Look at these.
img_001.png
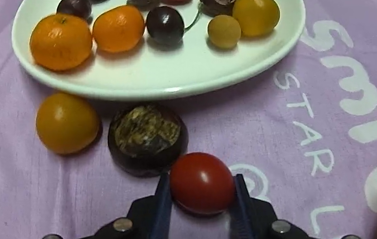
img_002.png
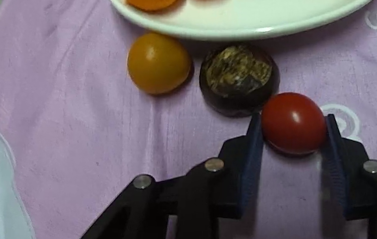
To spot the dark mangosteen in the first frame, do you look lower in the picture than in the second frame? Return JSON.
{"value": "yes"}

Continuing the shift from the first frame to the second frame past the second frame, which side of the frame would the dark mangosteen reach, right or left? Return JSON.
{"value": "right"}

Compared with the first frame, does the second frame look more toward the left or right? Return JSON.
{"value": "left"}

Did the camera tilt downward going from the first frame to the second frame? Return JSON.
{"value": "yes"}

